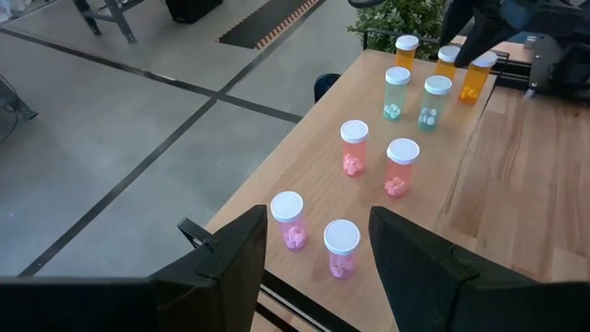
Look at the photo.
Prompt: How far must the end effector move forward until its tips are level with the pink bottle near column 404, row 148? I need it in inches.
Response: 6.3 in.

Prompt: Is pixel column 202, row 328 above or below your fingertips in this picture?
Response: In the picture, pixel column 202, row 328 is below the fingertips.

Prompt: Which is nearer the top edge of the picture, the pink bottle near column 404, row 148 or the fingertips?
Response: The pink bottle near column 404, row 148 is closer to the top edge than the fingertips.

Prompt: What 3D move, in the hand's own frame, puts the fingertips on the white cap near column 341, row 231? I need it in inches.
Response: It's 0.9 in right, 2.5 in down and 3.7 in forward in the gripper's frame.

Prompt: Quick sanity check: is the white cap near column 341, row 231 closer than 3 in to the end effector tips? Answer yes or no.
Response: No

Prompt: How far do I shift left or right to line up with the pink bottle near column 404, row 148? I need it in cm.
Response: Roughly 8.5 cm right.

